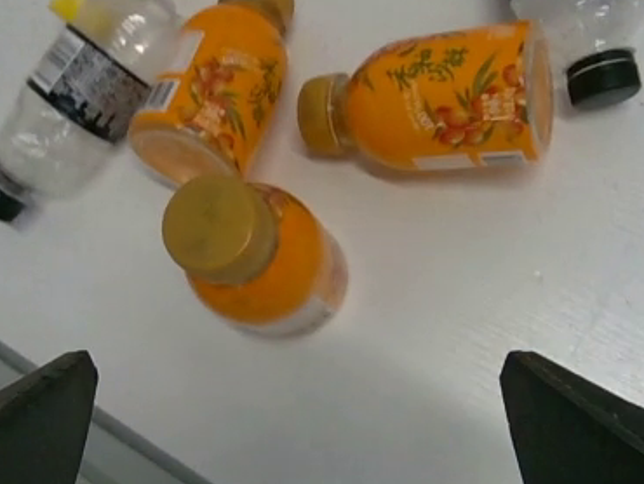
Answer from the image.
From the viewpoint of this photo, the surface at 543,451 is 125 mm away.
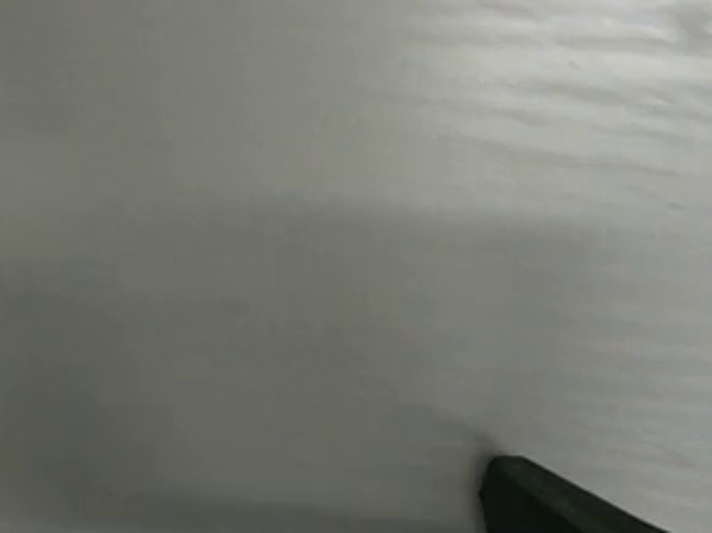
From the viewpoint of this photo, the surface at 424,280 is 149 mm away.
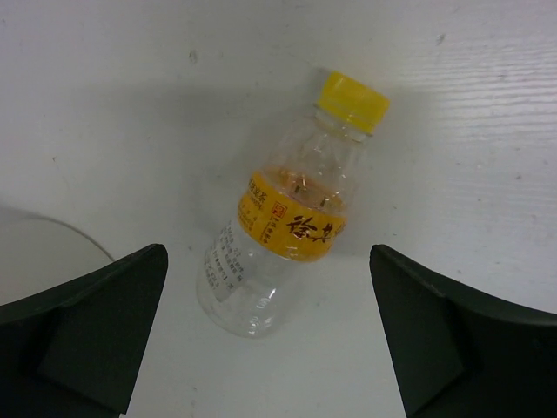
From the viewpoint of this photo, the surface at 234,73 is 194 mm away.
